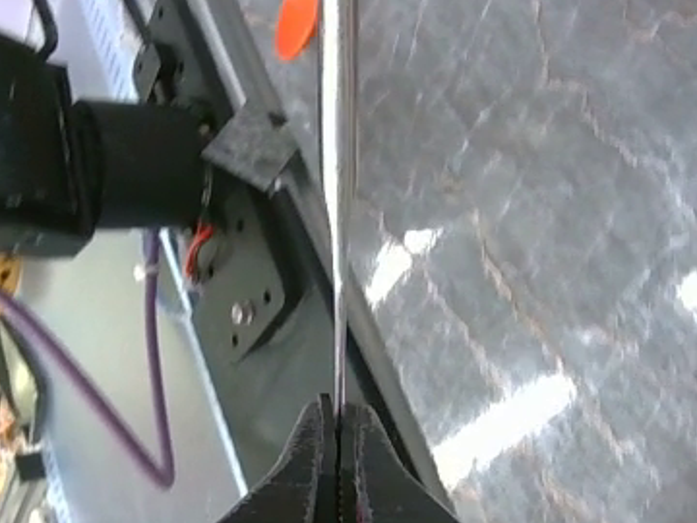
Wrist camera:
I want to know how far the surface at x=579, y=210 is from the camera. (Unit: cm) 22 centimeters
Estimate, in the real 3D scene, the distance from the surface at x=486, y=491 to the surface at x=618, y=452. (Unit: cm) 6 centimeters
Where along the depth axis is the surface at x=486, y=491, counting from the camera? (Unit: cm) 25 centimeters
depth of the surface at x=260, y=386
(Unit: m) 0.36 meters
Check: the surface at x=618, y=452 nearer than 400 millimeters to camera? yes
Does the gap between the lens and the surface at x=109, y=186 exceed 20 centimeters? yes
